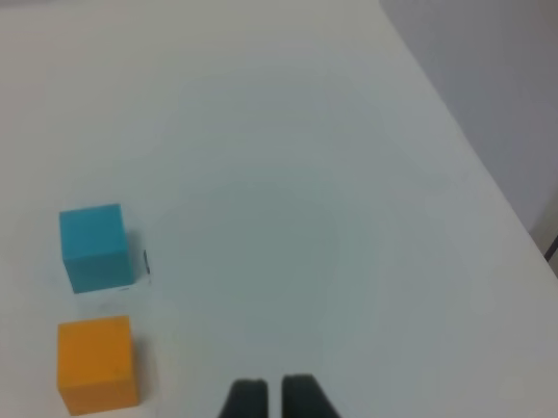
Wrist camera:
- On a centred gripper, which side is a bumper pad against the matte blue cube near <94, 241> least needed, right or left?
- right
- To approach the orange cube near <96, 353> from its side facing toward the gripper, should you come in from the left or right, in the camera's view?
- right
